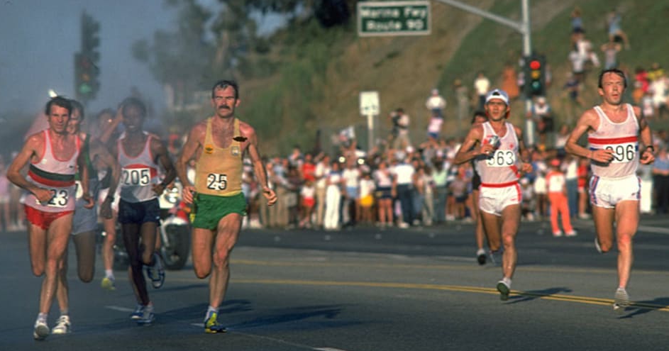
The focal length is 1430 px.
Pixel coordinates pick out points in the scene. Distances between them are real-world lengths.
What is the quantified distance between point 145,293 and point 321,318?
62.4 inches

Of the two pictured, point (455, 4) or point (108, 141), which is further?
point (455, 4)

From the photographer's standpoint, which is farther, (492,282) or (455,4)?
(455,4)

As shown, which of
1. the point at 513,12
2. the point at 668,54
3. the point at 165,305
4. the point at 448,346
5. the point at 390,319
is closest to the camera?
the point at 448,346

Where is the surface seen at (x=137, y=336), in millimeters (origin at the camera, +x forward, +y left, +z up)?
(11681, 1600, -1312)

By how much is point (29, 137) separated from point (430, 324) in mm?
3715

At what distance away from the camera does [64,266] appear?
482 inches

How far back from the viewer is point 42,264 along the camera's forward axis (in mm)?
11892

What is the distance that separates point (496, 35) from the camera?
63.3 m

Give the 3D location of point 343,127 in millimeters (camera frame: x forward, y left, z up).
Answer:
(51541, -306, 1733)

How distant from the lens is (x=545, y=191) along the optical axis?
1366 inches

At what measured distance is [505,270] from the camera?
13.7 metres

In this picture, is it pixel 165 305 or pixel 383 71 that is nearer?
pixel 165 305

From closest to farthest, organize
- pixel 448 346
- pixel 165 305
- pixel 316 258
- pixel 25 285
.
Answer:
pixel 448 346 → pixel 165 305 → pixel 25 285 → pixel 316 258

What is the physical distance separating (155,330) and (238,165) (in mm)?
1608

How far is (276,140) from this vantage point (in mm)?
65337

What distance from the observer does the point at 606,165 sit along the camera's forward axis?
41.1 ft

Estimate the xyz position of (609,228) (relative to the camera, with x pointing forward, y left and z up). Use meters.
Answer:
(12.73, -2.45, -0.47)

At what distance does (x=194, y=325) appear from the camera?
1242 cm

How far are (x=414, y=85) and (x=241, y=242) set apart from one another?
126ft

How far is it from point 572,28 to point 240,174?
4215cm

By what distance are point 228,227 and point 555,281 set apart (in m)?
6.16

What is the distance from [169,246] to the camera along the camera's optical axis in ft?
67.7
